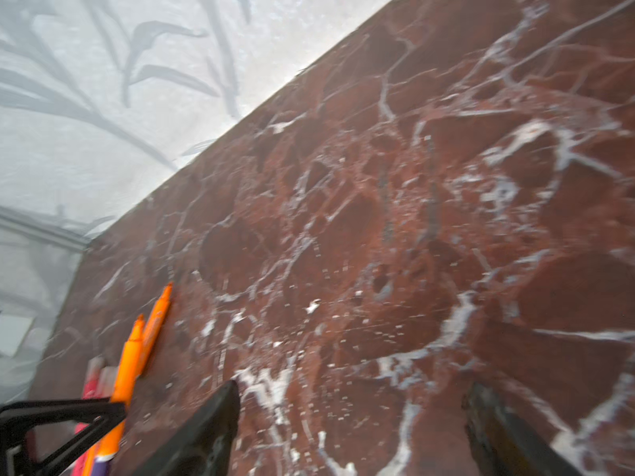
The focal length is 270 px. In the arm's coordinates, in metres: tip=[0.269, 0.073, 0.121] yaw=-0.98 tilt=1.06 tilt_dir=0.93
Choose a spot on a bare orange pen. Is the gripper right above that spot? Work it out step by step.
Bare orange pen: pixel (154, 324)
Going straight down, the gripper lands at: (433, 394)
Error right in the image ≈ -0.372 m
Error up in the image ≈ 0.085 m
Image right, in the arm's axes = (cos(yaw), sin(yaw)) = (cos(-0.98), sin(-0.98)) = (0.557, -0.830)
Image up, in the arm's axes = (-sin(yaw), cos(yaw)) = (0.830, 0.557)
Move = error right × image right + error up × image up = -0.372 × (0.557, -0.830) + 0.085 × (0.830, 0.557) = (-0.137, 0.356) m
Goal = tip + move = (0.269, 0.073) + (-0.137, 0.356) = (0.132, 0.429) m
Distance to move = √((-0.137)² + 0.356²) = 0.381 m
Lined up (within 0.02 m)? 0.381 ≥ 0.02, so no
